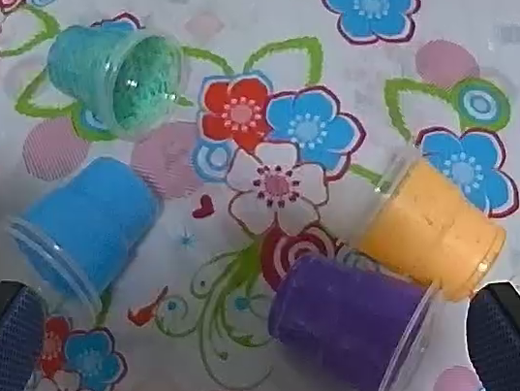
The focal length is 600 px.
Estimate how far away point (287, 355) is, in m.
0.332
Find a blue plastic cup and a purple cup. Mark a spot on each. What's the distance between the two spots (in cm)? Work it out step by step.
Blue plastic cup: pixel (77, 233), depth ≈ 31.3 cm
Purple cup: pixel (347, 320), depth ≈ 28.5 cm
Gap across the image ≈ 14.8 cm
Depth gap = 31.3 - 28.5 = 2.8 cm
Straight-line distance = √(gap across the image² + depth gap²) = √(14.8² + 2.8²) = 15.1 cm
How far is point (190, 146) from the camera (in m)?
0.421
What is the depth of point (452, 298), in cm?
32.3
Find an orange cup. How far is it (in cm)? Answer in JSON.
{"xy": [422, 233], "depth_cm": 31.5}
